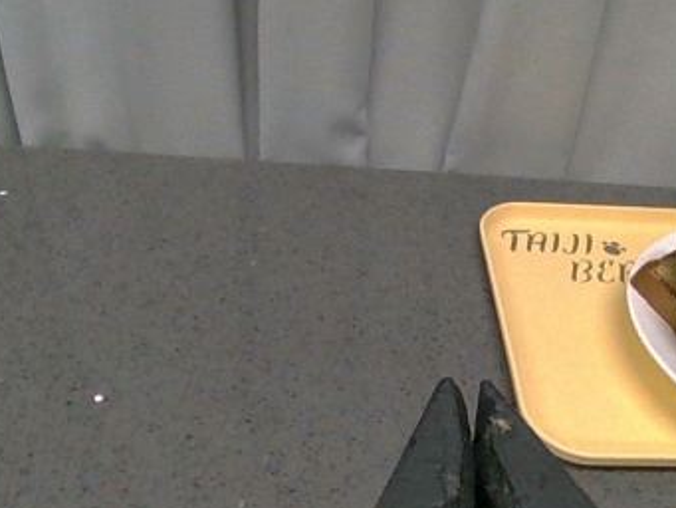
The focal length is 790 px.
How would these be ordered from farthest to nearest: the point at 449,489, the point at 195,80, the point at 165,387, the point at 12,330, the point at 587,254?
1. the point at 195,80
2. the point at 587,254
3. the point at 12,330
4. the point at 165,387
5. the point at 449,489

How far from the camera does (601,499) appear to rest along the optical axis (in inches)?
14.83

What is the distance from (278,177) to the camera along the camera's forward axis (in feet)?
1.989

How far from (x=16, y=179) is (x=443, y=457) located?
1.868 feet

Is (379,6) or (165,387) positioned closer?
(165,387)

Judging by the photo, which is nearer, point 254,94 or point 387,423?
point 387,423

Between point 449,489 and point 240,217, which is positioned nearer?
point 449,489

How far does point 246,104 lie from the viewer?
0.611 meters

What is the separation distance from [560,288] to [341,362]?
0.516ft

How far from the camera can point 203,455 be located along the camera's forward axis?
389 mm

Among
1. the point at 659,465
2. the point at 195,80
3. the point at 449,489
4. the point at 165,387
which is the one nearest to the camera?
the point at 449,489

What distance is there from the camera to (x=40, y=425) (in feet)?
1.316

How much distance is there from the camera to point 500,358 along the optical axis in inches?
17.94

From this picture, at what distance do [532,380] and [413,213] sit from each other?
182 mm

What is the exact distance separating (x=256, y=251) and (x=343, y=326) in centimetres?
9.3

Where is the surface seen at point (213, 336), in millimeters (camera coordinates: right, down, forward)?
(-71, 47, 459)

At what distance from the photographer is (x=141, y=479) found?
37.5cm

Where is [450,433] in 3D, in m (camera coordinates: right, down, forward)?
(0.012, 0.019, 0.085)

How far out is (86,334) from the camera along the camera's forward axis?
457 mm

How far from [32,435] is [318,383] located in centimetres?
14.5

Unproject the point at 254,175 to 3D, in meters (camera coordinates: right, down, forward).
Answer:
(-0.062, -0.059, 0.607)

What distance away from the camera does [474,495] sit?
82 millimetres

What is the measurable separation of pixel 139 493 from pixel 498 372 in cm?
20.2
